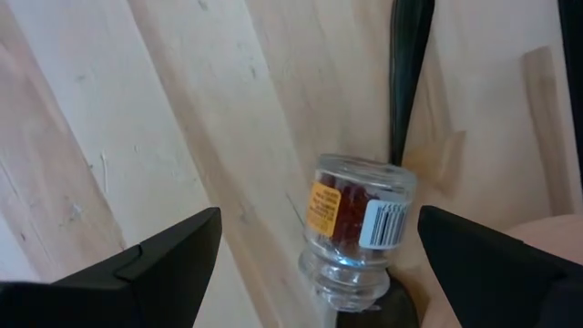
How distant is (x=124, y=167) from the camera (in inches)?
5.21

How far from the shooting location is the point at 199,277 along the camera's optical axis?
0.089m

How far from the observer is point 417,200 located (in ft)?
0.493

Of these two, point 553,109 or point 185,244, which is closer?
point 185,244

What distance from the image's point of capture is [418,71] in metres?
0.137

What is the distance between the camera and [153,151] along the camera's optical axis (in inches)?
5.21

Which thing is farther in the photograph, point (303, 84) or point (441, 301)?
point (441, 301)

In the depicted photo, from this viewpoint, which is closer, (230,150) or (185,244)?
(185,244)

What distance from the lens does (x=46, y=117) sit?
0.411 feet

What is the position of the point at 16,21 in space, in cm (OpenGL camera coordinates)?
(-11.1, 5.8, -11.8)

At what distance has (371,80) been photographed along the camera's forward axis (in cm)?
13.7

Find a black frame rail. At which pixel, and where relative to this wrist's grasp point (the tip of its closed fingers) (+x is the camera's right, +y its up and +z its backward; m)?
(410, 73), offset (0.044, 0.063, -0.027)

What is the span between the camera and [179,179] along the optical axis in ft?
0.446

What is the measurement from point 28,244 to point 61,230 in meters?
0.016

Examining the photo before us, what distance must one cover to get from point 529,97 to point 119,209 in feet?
0.679

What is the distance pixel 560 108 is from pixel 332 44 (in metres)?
0.124

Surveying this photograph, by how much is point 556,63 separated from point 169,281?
19.4cm

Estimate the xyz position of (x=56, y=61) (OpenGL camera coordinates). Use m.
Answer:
(-0.099, 0.044, -0.122)
